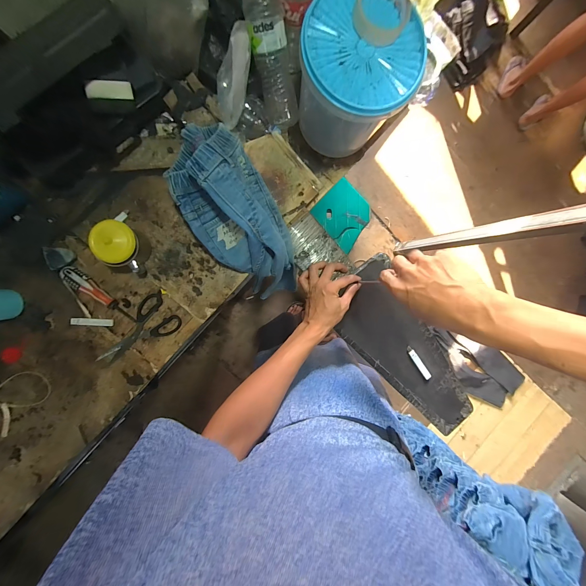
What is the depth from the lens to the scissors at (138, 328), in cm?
58.5
